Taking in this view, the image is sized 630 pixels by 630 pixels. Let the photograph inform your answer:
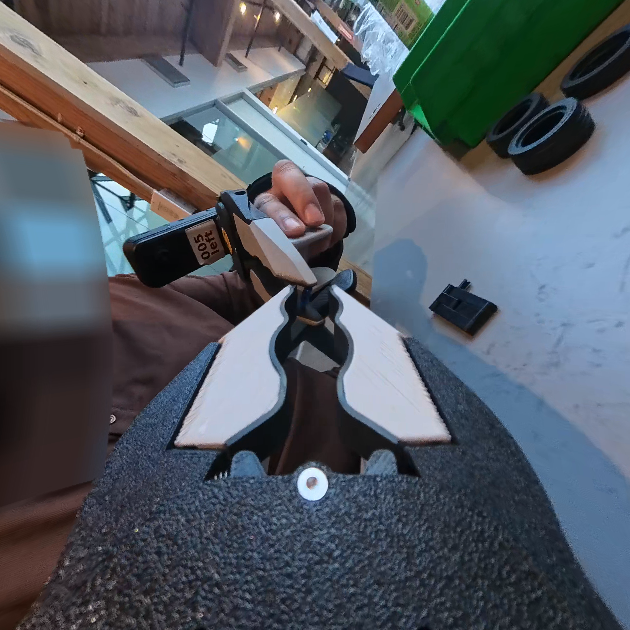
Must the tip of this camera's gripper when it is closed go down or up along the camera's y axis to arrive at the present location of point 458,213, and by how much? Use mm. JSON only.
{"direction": "up", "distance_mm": 84}

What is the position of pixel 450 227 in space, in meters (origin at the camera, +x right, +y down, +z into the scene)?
(0.131, -0.085, 0.256)

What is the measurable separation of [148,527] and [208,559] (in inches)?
0.49

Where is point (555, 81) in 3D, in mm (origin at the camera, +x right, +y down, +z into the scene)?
(217, -210, 238)

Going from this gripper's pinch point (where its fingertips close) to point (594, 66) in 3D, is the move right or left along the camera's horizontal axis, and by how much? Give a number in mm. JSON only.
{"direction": "right", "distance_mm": 211}

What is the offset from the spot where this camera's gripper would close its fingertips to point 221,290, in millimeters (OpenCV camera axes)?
(-151, -26, 277)

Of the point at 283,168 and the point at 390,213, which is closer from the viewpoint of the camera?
the point at 283,168

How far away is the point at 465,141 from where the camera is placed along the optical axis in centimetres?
29.3

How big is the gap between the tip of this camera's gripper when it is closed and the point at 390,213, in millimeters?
314

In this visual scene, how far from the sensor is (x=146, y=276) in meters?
0.220

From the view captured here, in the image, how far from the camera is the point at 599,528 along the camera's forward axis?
9.0cm

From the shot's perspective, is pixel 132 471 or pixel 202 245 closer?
pixel 132 471

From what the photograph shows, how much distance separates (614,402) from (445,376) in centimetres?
8.1

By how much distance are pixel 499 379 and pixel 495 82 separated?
0.291 m

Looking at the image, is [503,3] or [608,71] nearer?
[608,71]

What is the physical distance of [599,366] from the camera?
0.112 meters

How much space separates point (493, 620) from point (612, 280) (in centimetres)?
15.6

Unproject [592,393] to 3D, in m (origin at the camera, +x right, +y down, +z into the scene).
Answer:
(0.115, 0.032, 0.110)

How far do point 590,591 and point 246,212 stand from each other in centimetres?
19.7

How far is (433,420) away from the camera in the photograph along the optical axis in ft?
0.225

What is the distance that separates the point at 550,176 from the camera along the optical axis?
0.616 ft

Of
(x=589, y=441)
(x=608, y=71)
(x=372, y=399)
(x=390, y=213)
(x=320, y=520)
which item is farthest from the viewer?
(x=390, y=213)

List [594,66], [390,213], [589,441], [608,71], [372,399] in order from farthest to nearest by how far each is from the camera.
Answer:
[390,213]
[594,66]
[608,71]
[589,441]
[372,399]

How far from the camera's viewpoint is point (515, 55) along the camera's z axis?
0.241 metres

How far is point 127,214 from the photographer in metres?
3.367

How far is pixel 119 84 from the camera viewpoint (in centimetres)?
278.1

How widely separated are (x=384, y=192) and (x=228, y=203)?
1.228ft
